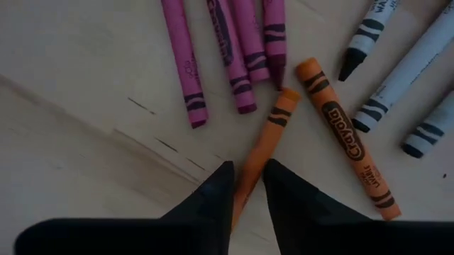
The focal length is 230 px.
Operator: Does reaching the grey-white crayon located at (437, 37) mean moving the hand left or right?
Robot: right
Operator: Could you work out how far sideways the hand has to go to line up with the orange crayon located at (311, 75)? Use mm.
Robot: right by 22 millimetres
